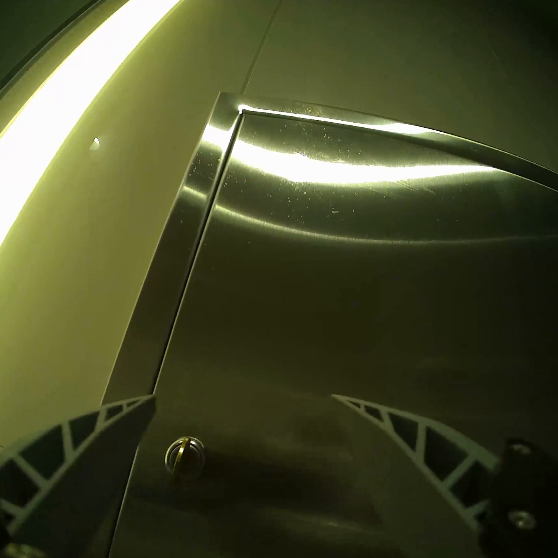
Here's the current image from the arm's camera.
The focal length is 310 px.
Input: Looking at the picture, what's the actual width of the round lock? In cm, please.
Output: 2.0
